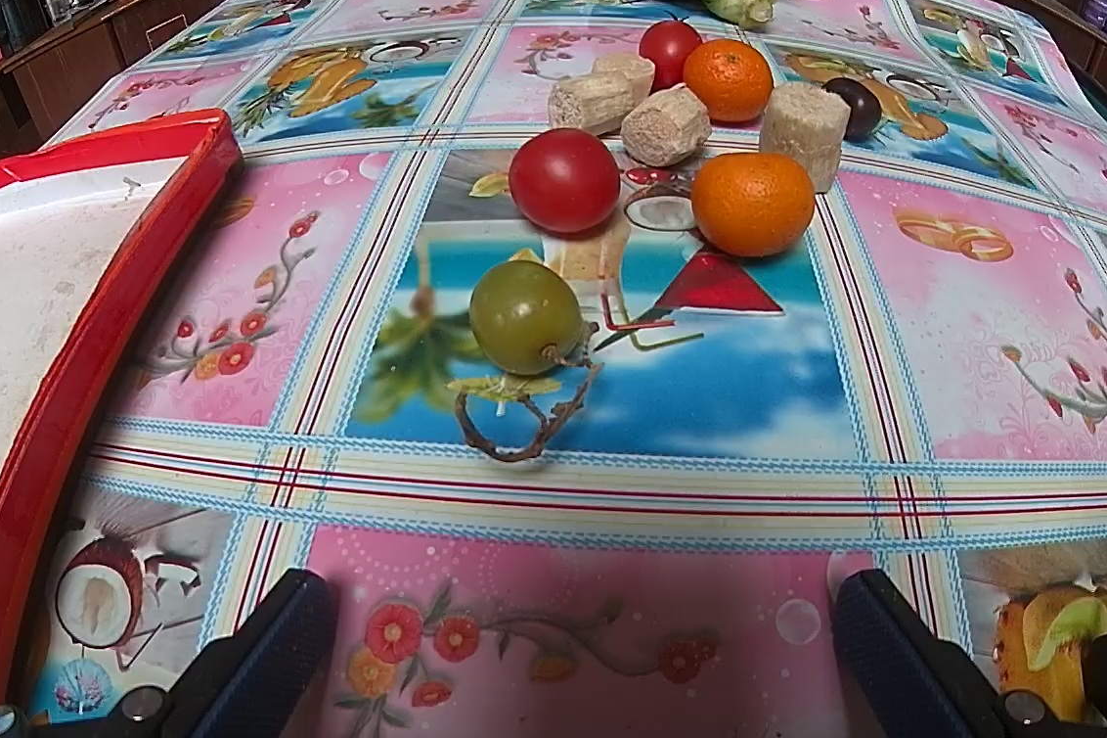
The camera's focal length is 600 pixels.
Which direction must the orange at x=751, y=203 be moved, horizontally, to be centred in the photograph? Left
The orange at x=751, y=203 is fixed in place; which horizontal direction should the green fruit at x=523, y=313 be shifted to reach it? Right
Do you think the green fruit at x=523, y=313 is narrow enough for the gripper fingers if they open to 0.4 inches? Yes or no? No
